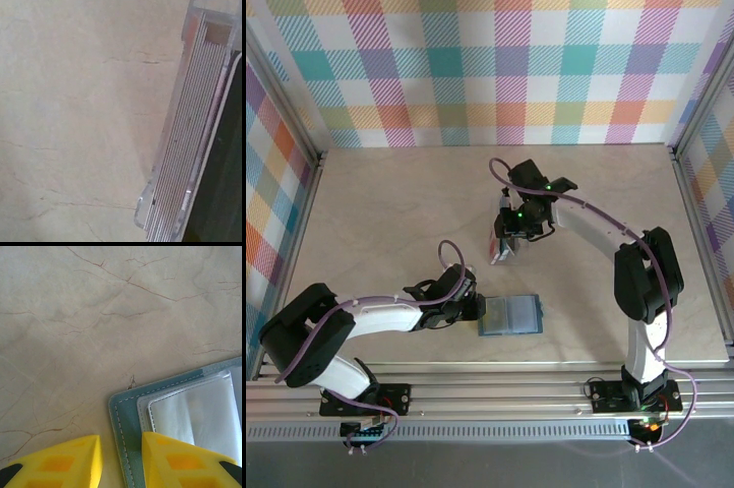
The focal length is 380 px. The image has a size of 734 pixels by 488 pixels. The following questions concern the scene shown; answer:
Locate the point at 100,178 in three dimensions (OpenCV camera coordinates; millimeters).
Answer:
(-11, 33, 220)

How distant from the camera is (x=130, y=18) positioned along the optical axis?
0.20 m

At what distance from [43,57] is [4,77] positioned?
3.3 cm

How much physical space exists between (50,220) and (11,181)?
0.04 metres

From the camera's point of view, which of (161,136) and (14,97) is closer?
(161,136)

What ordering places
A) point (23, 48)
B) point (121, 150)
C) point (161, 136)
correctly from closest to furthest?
point (161, 136)
point (121, 150)
point (23, 48)

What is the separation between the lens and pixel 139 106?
0.20 m

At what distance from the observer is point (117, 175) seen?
215 mm

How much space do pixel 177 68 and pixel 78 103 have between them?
0.06m

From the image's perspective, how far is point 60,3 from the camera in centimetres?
21.9

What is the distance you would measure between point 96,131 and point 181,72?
62 mm

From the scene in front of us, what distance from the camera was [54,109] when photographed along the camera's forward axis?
229 mm

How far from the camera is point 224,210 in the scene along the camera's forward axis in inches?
3.39

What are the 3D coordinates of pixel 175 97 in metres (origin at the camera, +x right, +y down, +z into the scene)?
(0.026, -0.011, 0.184)

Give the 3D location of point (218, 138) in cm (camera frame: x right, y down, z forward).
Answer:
(2.0, 0.4, 7.7)

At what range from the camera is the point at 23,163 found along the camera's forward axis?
24.5 cm

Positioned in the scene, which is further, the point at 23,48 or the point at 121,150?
the point at 23,48

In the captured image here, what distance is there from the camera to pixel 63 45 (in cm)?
22.1

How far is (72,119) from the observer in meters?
0.22

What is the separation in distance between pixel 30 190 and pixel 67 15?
110 millimetres

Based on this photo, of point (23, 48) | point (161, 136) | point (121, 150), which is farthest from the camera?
point (23, 48)

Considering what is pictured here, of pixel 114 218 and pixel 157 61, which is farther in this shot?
pixel 114 218

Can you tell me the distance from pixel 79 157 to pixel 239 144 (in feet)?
0.50
